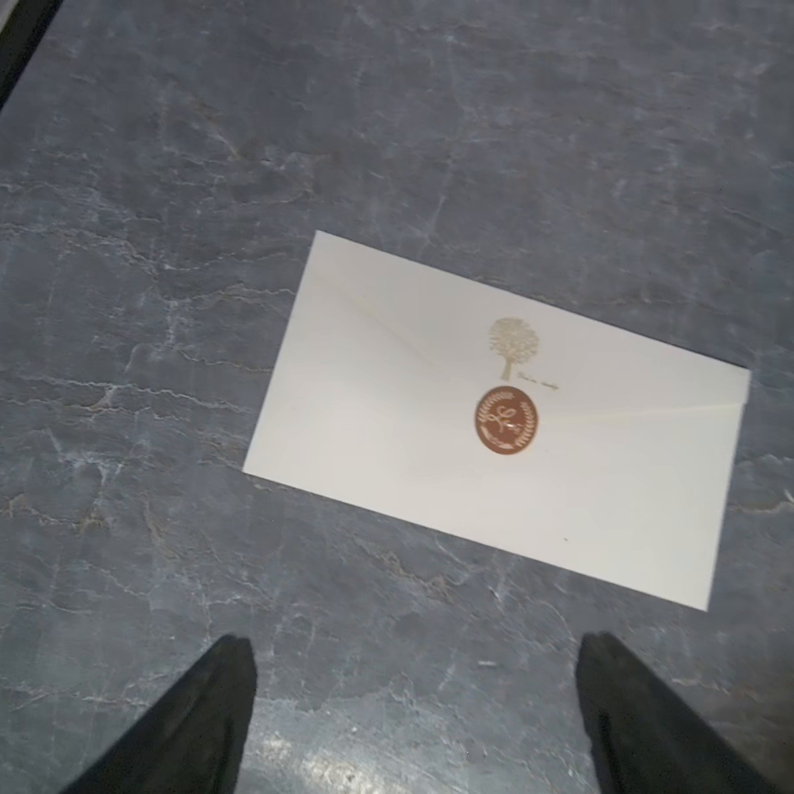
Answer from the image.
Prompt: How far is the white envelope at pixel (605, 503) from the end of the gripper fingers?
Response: 0.144 m.

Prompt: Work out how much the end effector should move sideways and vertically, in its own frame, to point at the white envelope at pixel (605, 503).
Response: 0.090 m right, 0.046 m down.

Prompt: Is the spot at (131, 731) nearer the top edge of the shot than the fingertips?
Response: No.

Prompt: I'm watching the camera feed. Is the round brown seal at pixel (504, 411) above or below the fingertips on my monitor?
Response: Above.

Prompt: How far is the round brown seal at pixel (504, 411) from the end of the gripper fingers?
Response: 0.129 m.

